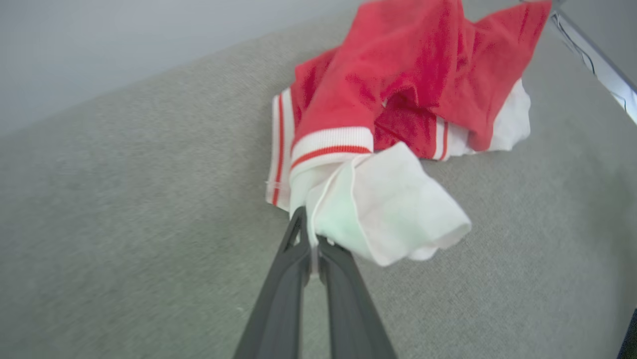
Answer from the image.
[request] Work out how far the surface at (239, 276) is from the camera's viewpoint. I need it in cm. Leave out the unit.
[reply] 16.1
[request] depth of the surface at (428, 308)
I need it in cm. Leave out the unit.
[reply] 17.3
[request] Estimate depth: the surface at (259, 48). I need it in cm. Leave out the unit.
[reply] 25.8
